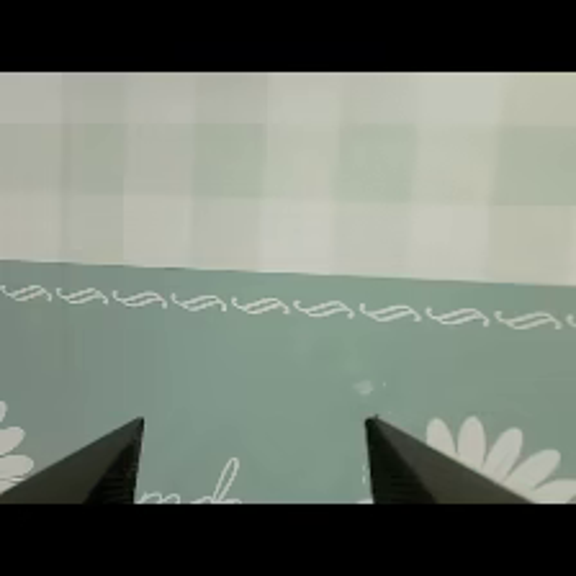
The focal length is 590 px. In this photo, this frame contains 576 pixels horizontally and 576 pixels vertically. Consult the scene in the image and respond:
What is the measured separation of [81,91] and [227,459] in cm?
23.0

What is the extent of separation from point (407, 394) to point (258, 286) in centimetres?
10.3

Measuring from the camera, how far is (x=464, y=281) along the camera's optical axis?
0.316 metres

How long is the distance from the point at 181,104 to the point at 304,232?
0.328 ft

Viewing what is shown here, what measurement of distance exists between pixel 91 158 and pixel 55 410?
0.154 m

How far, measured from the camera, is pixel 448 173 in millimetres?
311

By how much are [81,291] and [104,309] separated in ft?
0.058

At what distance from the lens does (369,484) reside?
13.24 inches

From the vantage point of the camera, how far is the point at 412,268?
320mm

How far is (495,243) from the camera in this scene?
31.1 centimetres

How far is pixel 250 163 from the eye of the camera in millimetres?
328

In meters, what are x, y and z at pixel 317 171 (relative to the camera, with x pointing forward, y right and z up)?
(0.322, 0.037, 0.082)

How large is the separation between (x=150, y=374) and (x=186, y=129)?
0.143 metres

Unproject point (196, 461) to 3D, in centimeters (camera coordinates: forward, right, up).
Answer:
(35.3, -3.2, -8.5)

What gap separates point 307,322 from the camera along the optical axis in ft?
1.091

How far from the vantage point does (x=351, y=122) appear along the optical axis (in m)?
0.316

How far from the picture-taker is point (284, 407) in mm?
340

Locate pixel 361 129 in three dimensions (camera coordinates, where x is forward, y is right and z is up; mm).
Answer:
(316, 60, 102)
